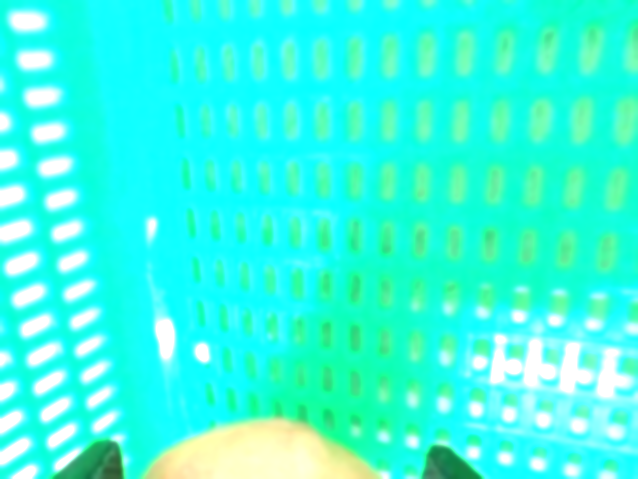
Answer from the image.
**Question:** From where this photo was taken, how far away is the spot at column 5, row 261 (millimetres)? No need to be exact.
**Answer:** 118 millimeters.

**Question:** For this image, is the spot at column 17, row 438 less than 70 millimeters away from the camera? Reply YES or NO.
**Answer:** NO.

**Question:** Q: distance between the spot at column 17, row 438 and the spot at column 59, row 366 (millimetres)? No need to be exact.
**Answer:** 17 millimeters.

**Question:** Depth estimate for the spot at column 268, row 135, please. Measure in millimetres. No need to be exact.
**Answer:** 127 millimeters.

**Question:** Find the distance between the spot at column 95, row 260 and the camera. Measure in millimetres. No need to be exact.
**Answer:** 136 millimeters.

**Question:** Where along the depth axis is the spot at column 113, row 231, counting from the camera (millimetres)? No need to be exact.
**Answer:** 138 millimeters.

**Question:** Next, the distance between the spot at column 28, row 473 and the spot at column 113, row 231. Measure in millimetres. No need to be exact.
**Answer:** 58 millimeters.

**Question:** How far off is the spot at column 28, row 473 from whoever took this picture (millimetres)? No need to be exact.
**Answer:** 130 millimeters.

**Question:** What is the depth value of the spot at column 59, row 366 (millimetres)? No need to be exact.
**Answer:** 133 millimeters.

